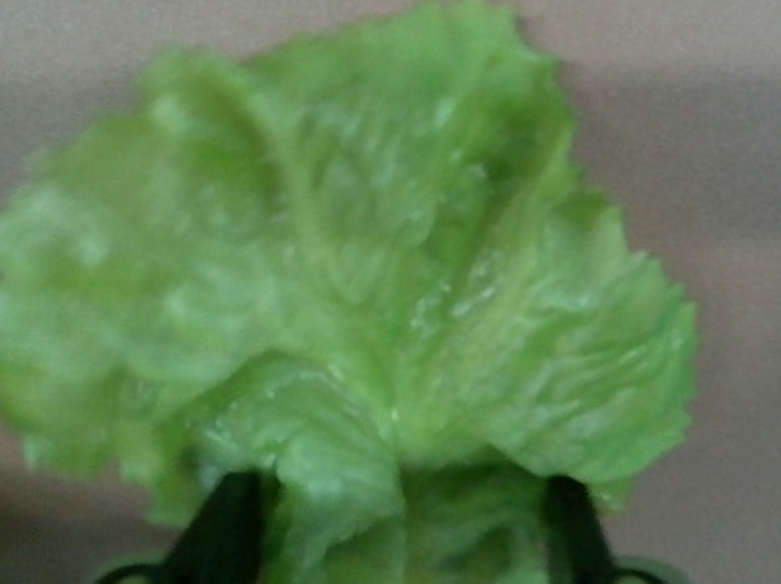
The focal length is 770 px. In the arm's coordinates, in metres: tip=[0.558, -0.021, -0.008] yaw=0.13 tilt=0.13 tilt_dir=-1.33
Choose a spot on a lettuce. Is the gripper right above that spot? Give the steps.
Lettuce: at (336, 271)
Where the gripper would land: (407, 513)
Offset right in the picture ≈ -0.009 m
Offset up in the picture ≈ 0.062 m
Picture right, in the arm's axes = (cos(yaw), sin(yaw)) = (cos(0.13), sin(0.13)) = (0.992, 0.130)
Picture up, in the arm's axes = (-sin(yaw), cos(yaw)) = (-0.130, 0.992)
Move = offset right * picture right + offset up * picture up = -0.009 * (0.992, 0.130) + 0.062 * (-0.130, 0.992) = (-0.017, 0.060) m
Target = tip + move = (0.558, -0.021) + (-0.017, 0.060) = (0.541, 0.039) m
Distance to move = sqrt((-0.017)^2 + 0.060^2) = 0.062 m
Lined up (within 0.02 m)? 0.062 >= 0.02, so no
